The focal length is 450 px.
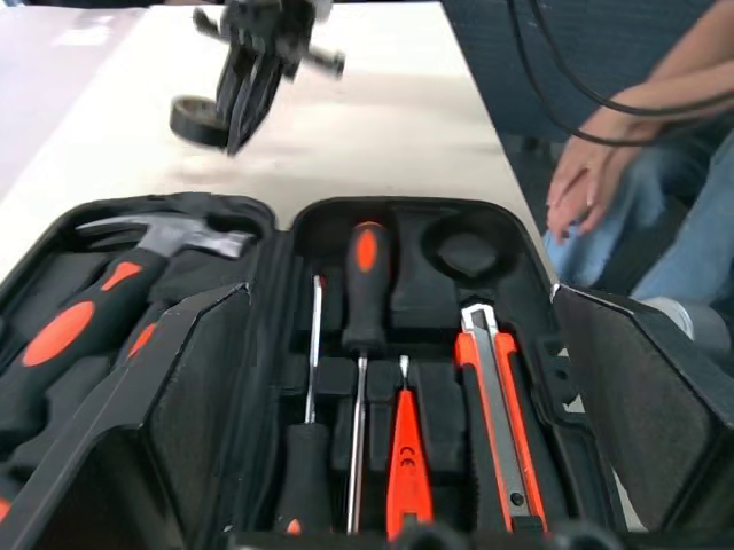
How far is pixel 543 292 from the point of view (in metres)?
0.240

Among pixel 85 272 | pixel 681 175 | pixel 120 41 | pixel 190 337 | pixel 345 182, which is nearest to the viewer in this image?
pixel 190 337

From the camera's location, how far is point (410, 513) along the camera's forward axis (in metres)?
0.171

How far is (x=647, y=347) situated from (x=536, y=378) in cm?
14.9

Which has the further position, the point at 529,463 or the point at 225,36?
the point at 225,36

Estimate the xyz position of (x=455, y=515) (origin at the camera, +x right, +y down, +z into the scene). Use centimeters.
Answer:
(3.7, 9.9, 18.5)

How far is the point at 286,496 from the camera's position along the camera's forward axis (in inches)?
6.91

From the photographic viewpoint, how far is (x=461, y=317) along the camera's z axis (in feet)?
0.781

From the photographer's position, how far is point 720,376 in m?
0.062

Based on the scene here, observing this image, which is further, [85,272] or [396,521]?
[85,272]

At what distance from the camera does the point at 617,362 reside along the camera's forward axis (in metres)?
0.077

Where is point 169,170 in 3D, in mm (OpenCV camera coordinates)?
(-147, -79, 338)

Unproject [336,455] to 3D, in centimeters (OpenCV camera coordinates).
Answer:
(-1.2, 7.6, 18.9)

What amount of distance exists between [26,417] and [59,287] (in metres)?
0.080

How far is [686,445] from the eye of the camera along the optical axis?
62 millimetres

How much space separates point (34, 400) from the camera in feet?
0.648

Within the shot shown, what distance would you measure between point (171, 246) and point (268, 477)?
150mm

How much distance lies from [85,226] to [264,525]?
20.9 centimetres

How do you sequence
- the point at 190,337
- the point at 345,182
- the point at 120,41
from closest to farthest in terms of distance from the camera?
the point at 190,337 → the point at 345,182 → the point at 120,41

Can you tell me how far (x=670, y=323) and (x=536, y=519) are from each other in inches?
5.16

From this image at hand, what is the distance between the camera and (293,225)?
0.889 feet

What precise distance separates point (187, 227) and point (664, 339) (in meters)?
0.262

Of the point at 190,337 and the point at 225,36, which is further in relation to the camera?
the point at 225,36
